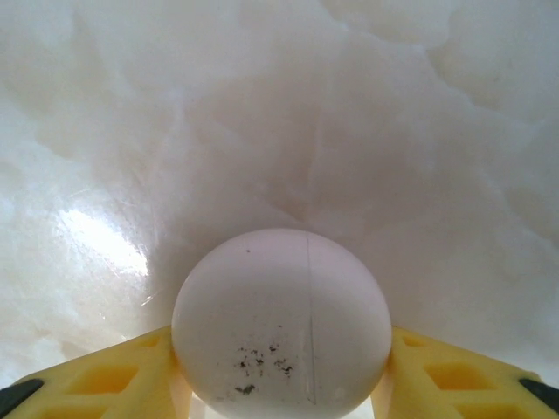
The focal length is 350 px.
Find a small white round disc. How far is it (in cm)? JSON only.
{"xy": [282, 332], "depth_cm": 7.1}
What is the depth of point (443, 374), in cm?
7.1
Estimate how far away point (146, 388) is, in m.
0.062
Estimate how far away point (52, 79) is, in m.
0.074
